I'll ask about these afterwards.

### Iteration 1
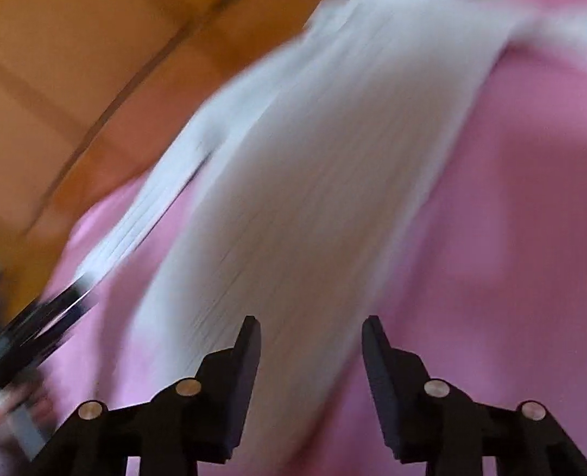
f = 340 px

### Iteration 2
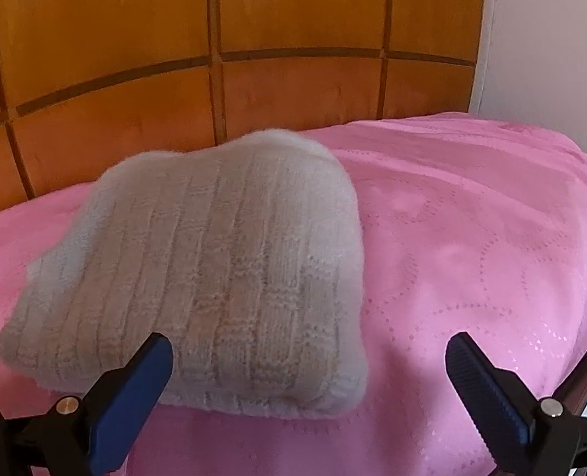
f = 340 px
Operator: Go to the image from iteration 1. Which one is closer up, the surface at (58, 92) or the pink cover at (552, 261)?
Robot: pink cover at (552, 261)
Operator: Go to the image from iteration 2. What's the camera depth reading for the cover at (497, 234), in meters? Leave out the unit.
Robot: 0.339
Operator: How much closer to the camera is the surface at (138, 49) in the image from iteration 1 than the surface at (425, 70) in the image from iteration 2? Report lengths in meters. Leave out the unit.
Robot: 0.255
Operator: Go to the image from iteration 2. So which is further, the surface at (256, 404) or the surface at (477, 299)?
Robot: surface at (477, 299)
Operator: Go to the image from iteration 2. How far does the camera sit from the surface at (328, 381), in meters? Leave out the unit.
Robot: 0.159
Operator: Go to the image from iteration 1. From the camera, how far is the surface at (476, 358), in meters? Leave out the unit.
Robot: 0.148
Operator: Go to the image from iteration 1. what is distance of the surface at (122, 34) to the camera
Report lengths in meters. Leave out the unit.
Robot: 0.436
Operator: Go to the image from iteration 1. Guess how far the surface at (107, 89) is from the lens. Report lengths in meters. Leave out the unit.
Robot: 0.535
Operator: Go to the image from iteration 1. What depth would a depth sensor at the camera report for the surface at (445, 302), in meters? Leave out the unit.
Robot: 0.173
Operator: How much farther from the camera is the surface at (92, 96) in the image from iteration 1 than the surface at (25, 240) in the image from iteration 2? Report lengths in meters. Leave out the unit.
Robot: 0.187
